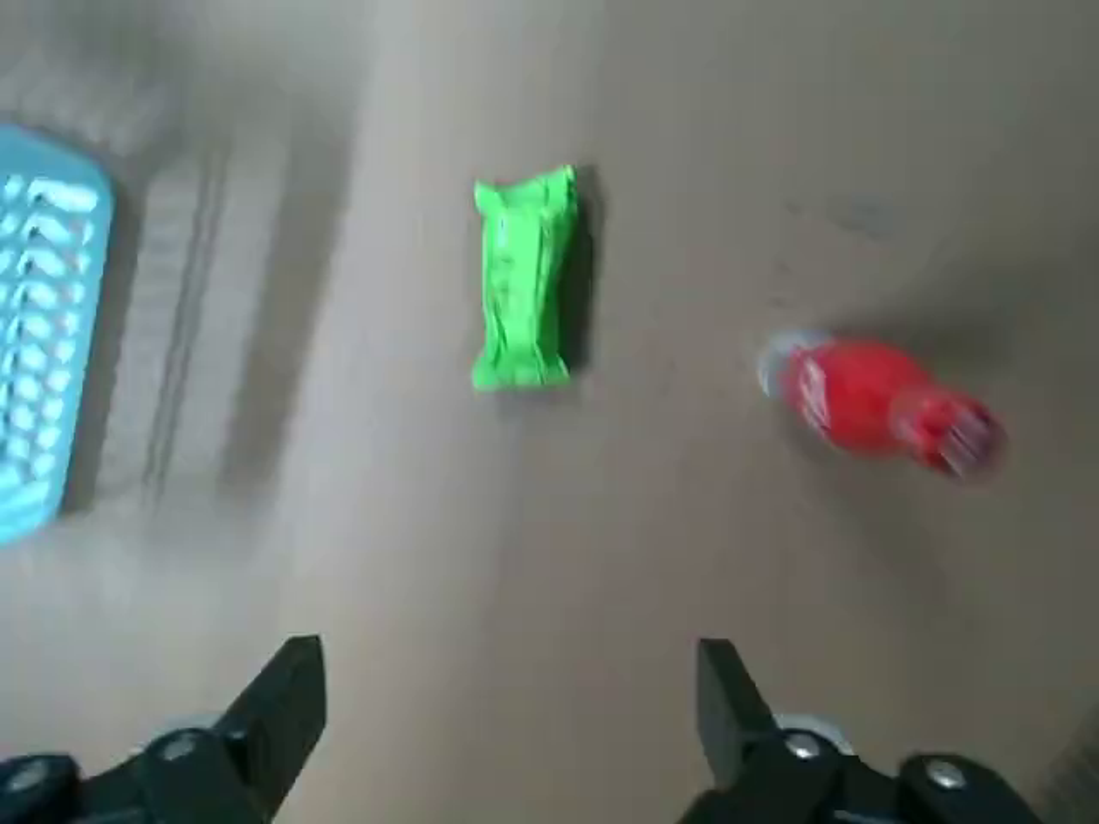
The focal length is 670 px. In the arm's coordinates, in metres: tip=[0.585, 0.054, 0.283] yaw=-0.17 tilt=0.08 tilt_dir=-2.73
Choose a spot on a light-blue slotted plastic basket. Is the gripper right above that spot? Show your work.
Light-blue slotted plastic basket: pixel (45, 325)
Where the gripper would land: (568, 430)
Gap right in the picture ≈ -0.304 m
Gap up in the picture ≈ 0.073 m
Picture right, in the arm's axes = (cos(yaw), sin(yaw)) = (cos(-0.17), sin(-0.17)) = (0.986, -0.169)
Picture up, in the arm's axes = (-sin(yaw), cos(yaw)) = (0.169, 0.986)
Move = gap right · picture right + gap up · picture up = -0.304 · (0.986, -0.169) + 0.073 · (0.169, 0.986) = (-0.287, 0.123) m
New position = tip + move = (0.585, 0.054) + (-0.287, 0.123) = (0.298, 0.177) m
Distance to move = √((-0.287)² + 0.123²) = 0.312 m
Lined up (within 0.02 m)? 0.312 ≥ 0.02, so no
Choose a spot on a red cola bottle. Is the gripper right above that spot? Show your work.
Red cola bottle: pixel (868, 399)
Where the gripper would land: (568, 430)
Gap right in the picture ≈ 0.132 m
Gap up in the picture ≈ 0.039 m
Picture right, in the arm's axes = (cos(yaw), sin(yaw)) = (cos(-0.17), sin(-0.17)) = (0.986, -0.169)
Picture up, in the arm's axes = (-sin(yaw), cos(yaw)) = (0.169, 0.986)
Move = gap right · picture right + gap up · picture up = 0.132 · (0.986, -0.169) + 0.039 · (0.169, 0.986) = (0.137, 0.016) m
New position = tip + move = (0.585, 0.054) + (0.137, 0.016) = (0.722, 0.070) m
Distance to move = √(0.137² + 0.016²) = 0.138 m
Lined up (within 0.02 m)? 0.138 ≥ 0.02, so no
